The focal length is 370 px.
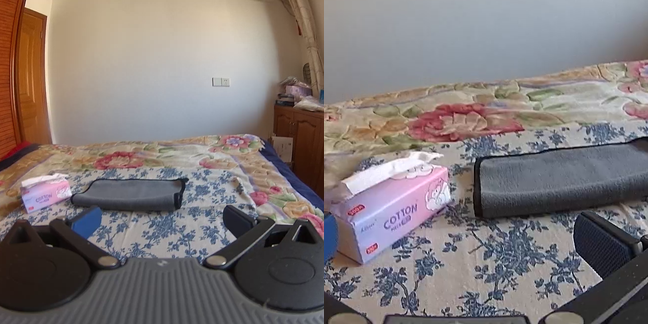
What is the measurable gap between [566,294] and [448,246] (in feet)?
0.479

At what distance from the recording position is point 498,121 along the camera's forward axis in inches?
32.95

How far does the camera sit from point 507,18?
67.89 inches

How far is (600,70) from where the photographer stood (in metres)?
1.095

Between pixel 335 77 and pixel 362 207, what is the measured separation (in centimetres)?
161.7

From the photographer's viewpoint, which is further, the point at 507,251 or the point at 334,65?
the point at 334,65

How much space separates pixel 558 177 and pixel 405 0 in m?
1.471

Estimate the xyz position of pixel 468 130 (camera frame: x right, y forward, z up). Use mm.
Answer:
(-38, 794, 67)

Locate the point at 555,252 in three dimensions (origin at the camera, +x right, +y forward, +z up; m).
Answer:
(0.073, 0.376, -0.096)

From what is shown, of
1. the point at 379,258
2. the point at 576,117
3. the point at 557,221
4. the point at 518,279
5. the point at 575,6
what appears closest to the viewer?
the point at 518,279

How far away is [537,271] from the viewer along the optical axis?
13.78 inches

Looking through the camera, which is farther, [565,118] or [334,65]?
[334,65]

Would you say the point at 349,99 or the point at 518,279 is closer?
the point at 518,279

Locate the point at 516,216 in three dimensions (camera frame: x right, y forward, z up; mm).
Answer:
(37, 444, -66)

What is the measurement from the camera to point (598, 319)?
66 millimetres

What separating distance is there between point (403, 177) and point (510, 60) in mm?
1505

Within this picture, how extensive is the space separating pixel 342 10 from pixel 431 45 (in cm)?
49.8

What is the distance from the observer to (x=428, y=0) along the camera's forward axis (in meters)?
1.655

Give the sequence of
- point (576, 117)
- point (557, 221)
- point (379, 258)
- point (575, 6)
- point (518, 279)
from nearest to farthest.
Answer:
point (518, 279), point (379, 258), point (557, 221), point (576, 117), point (575, 6)

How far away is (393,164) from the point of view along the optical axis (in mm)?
402

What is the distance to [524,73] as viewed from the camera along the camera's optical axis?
1846 mm

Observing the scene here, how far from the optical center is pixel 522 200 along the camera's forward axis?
441mm

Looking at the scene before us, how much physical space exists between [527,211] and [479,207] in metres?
0.058
